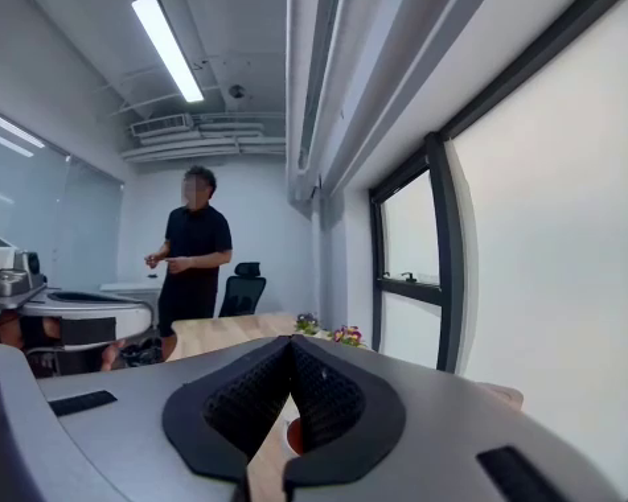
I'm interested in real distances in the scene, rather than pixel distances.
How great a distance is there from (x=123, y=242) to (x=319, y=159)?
132.16 inches

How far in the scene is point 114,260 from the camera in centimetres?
227.3

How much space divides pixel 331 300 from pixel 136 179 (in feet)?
12.417

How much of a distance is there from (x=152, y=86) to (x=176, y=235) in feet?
8.006

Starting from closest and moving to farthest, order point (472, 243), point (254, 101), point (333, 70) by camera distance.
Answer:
point (333, 70), point (472, 243), point (254, 101)

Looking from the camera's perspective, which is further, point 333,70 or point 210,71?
point 210,71

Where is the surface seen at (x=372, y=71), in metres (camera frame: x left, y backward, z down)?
(-0.323, -0.786, -0.899)

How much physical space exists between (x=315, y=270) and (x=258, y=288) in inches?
28.93

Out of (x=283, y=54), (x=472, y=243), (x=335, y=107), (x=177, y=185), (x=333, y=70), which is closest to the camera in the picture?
(x=333, y=70)

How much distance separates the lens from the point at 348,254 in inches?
72.13

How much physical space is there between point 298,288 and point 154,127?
10.405ft

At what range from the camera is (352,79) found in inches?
31.51

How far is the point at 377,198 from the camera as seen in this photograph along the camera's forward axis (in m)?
1.772

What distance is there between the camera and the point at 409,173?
126.6cm

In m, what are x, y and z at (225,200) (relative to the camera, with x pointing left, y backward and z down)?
(1.343, -2.780, -0.776)

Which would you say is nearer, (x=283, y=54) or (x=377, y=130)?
(x=377, y=130)

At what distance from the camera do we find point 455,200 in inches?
36.68

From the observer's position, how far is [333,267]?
2.343 m

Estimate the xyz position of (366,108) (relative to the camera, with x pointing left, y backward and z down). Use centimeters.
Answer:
(-34.8, -106.0, -87.1)

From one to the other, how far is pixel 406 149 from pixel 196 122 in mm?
2851

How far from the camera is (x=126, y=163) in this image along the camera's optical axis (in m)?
2.295

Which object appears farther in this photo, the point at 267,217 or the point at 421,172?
the point at 267,217

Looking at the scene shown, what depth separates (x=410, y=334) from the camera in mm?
1364
